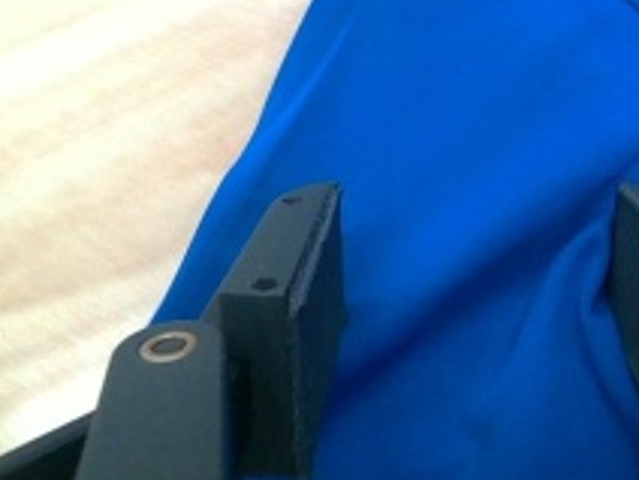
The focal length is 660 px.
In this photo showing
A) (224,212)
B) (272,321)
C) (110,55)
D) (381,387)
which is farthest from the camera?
(110,55)

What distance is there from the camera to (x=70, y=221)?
13.1cm

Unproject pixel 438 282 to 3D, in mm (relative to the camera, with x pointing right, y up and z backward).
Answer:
(17, -6, -94)

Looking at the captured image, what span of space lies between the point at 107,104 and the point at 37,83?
0.65 inches

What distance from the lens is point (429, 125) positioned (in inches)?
4.19

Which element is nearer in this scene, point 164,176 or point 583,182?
point 583,182

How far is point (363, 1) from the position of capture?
12.1cm

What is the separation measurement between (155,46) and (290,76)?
0.117ft

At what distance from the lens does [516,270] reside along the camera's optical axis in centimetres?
9.4

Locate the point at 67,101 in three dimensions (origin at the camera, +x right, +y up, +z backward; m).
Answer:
(-0.050, 0.028, -0.140)

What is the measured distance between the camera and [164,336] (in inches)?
2.91

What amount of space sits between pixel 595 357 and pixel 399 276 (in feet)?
0.098

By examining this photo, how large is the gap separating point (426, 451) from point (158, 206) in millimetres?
69

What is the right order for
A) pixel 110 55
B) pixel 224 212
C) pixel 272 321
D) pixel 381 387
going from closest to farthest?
pixel 272 321 → pixel 381 387 → pixel 224 212 → pixel 110 55

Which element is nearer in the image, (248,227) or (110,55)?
(248,227)

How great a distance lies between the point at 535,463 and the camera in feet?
0.279

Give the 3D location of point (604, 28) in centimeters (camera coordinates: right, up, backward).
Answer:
(5.0, 3.7, -10.7)

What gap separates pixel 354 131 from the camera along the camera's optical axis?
0.358 ft

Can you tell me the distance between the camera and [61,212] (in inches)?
5.19

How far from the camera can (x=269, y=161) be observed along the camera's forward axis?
0.109m

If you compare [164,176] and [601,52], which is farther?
[164,176]

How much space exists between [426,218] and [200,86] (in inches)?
2.41
